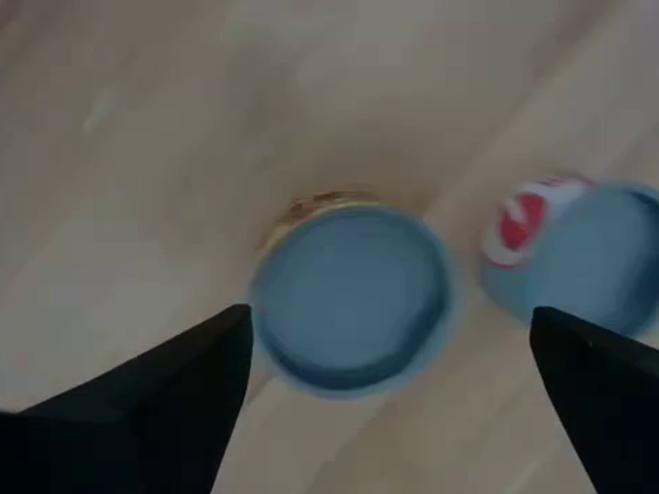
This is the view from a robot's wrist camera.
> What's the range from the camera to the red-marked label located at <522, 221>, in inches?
about 6.1 inches
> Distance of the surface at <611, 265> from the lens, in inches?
about 6.3 inches
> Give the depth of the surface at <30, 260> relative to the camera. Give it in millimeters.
about 156 millimeters
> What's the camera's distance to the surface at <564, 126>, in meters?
about 0.168 meters
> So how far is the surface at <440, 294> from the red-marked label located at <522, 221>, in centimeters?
about 4.0 centimeters
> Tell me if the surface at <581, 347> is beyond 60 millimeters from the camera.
yep
